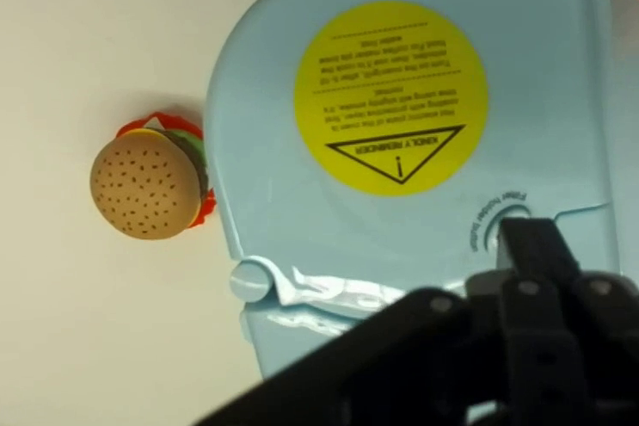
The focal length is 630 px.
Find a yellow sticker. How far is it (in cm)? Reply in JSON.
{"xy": [391, 96], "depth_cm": 21.0}
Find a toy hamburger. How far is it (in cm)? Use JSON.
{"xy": [146, 185], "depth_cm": 37.2}
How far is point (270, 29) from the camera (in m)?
0.208
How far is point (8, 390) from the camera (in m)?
0.475
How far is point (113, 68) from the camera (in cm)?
41.4
